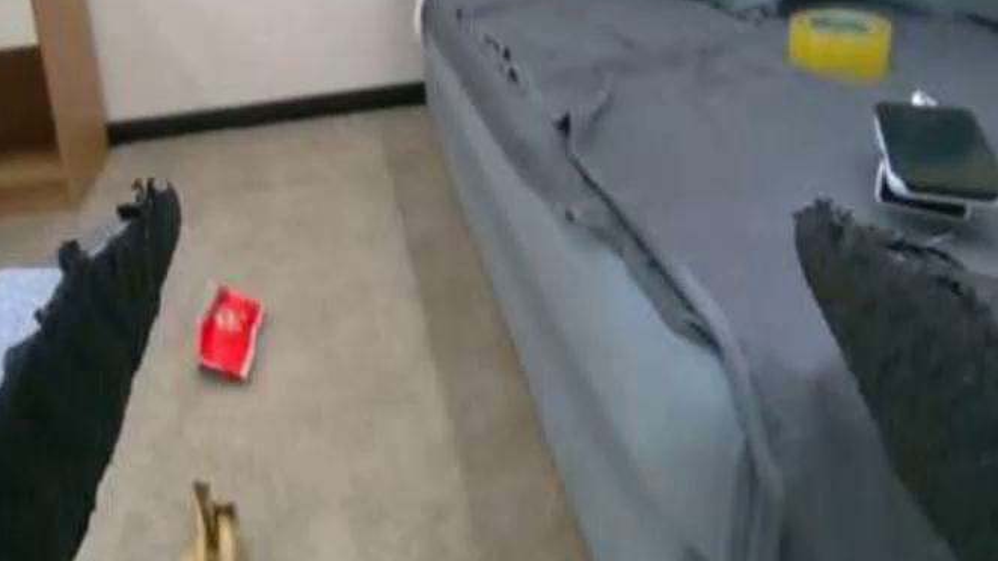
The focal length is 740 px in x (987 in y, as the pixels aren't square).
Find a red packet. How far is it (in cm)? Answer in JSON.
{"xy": [231, 334], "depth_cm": 110.7}
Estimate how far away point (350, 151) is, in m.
1.745
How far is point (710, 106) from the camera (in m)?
0.843
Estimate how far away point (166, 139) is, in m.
1.865
